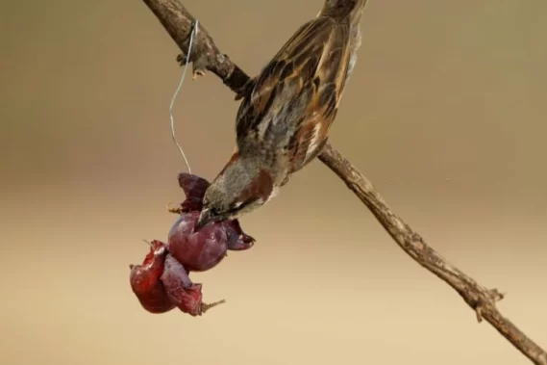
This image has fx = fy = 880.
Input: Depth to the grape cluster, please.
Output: ~0.378 m
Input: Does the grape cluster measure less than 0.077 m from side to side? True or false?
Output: true
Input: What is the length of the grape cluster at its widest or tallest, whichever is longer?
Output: ~0.061 m
